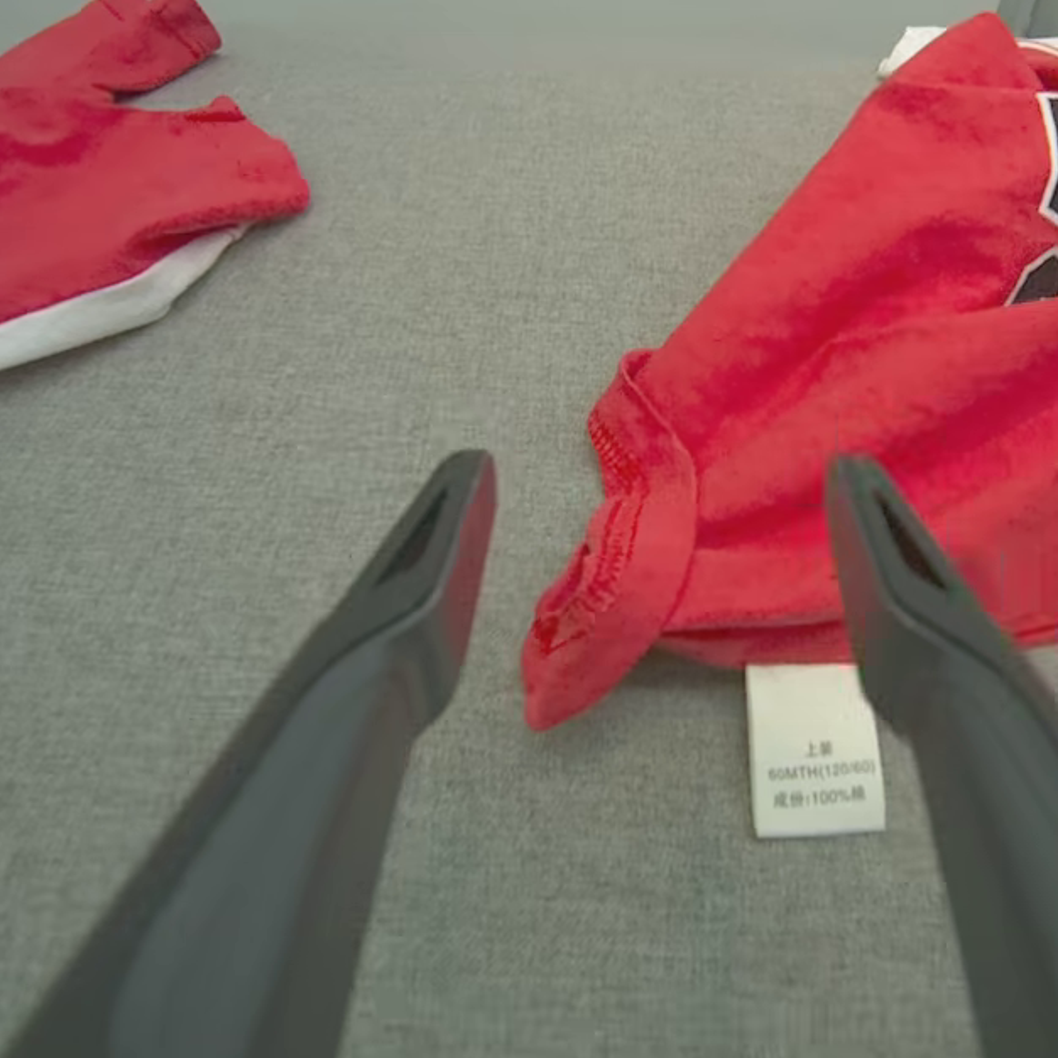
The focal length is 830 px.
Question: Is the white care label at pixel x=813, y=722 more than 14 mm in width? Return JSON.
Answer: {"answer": true}

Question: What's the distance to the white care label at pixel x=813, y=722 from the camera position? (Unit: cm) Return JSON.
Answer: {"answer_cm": 16.3}

